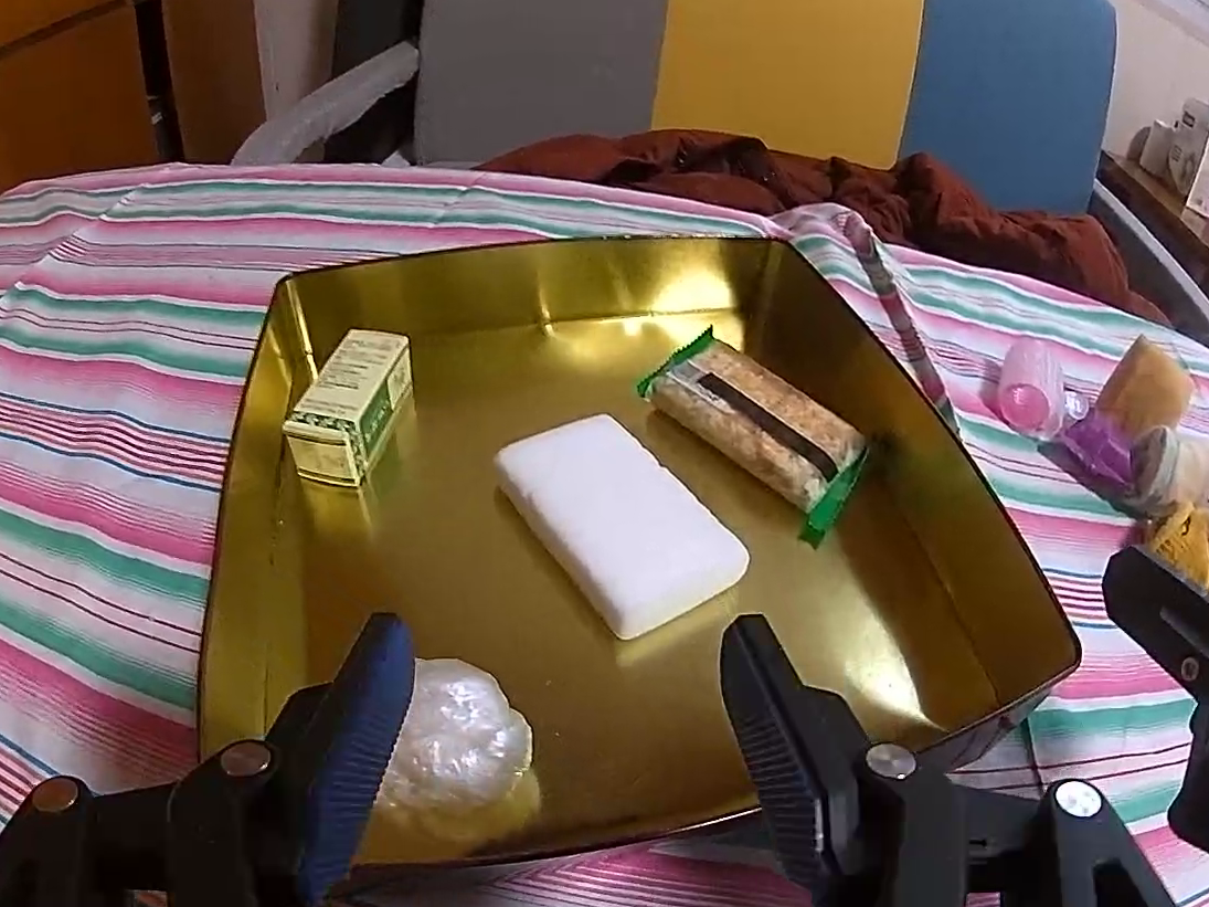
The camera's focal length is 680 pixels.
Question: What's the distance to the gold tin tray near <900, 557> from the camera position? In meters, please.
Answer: The camera is 0.266 m from the gold tin tray near <900, 557>.

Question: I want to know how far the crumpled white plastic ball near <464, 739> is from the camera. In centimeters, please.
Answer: 16.6 cm or so.

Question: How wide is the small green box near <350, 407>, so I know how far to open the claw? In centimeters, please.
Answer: 4.2 cm, roughly.

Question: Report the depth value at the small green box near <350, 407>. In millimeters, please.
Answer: Its depth is about 272 mm.

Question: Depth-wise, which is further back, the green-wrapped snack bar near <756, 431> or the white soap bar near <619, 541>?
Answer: That's the green-wrapped snack bar.

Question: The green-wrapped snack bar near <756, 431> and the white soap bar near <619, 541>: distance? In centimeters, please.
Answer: It comes to 9.1 cm.

